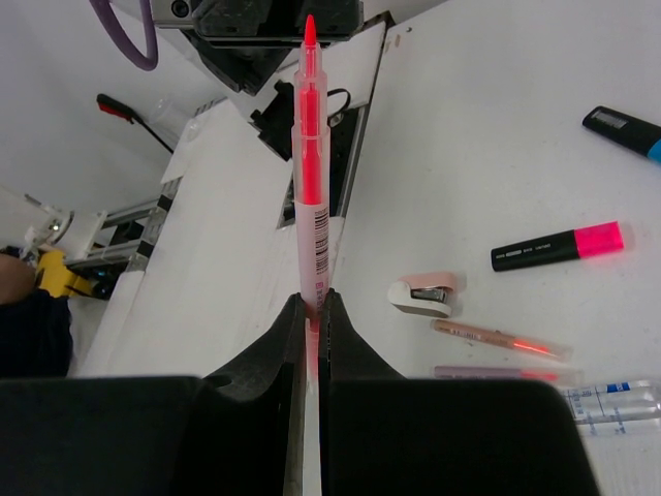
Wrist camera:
Please tell me whether the thin pink-orange pen at (309, 155) or the blue-capped highlighter at (626, 131) is farther from the camera.
Seen from the camera, of the thin pink-orange pen at (309, 155) and the blue-capped highlighter at (626, 131) the further one is the blue-capped highlighter.
distance from camera to pixel (414, 97)?
Relative to the camera, pixel (414, 97) sits at a depth of 57.8 centimetres.
Camera-to-pixel (80, 214) range?
Pixel (80, 214) lies at roughly 108.7 centimetres from the camera.
How far away does pixel (49, 236) sit from the point where this was shot?
From the viewpoint of this photo, pixel (49, 236) is 103.4 centimetres away.
